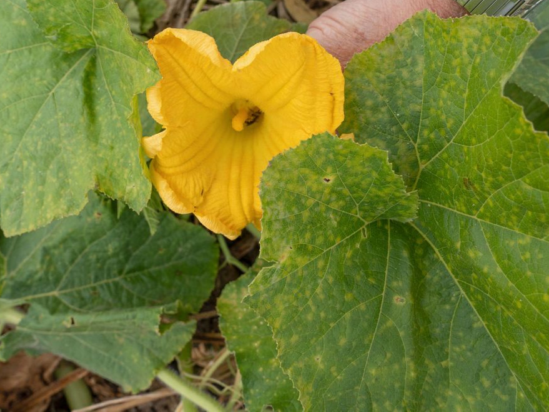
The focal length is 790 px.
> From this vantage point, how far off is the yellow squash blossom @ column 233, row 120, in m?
The estimated depth of the yellow squash blossom @ column 233, row 120 from the camera is 0.462 m.
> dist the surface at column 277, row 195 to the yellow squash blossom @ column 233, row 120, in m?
The distance from the surface at column 277, row 195 to the yellow squash blossom @ column 233, row 120 is 0.074 m.
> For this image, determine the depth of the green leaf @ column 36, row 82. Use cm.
The green leaf @ column 36, row 82 is at a depth of 49.9 cm.
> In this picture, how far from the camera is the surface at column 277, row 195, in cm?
The z-distance from the camera to the surface at column 277, row 195 is 40.5 cm.
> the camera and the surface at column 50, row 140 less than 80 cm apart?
Yes.
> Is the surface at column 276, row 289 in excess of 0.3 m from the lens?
Yes.
